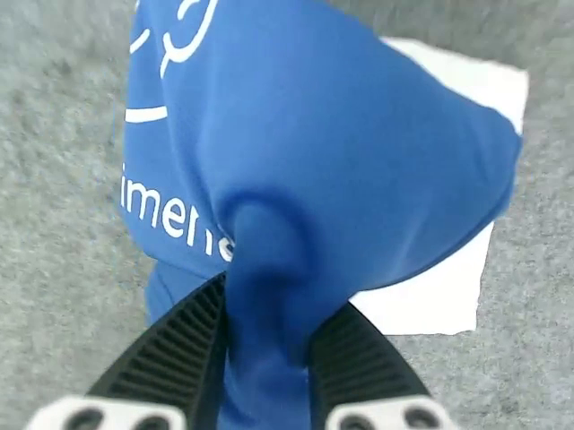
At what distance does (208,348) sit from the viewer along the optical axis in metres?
0.096

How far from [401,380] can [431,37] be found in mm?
202

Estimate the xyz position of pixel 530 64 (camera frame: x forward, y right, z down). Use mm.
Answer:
(235, 136, -87)

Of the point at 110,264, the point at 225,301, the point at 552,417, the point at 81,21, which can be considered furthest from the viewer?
the point at 552,417

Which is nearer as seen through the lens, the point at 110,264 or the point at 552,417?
the point at 110,264

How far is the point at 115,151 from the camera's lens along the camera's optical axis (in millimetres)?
226

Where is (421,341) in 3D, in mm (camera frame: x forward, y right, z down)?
(272, 85, 85)

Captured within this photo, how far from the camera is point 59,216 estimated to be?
23.2 centimetres

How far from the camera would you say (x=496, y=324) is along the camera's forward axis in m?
0.273

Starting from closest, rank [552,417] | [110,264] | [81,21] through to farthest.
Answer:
[81,21]
[110,264]
[552,417]

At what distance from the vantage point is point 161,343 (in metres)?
0.094

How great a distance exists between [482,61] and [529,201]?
0.299ft

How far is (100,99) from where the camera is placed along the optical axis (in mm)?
220

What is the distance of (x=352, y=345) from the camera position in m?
0.098

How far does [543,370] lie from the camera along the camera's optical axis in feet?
0.933

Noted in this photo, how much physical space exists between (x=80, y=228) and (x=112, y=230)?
18 mm

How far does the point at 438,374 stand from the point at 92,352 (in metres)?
0.226

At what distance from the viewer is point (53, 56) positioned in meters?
0.213

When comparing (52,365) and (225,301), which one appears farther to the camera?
(52,365)

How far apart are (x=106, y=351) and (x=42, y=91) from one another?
15.6 cm

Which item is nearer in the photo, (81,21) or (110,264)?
(81,21)

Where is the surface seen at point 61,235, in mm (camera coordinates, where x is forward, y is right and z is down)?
(234, -135, 11)

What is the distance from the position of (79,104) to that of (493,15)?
234 mm
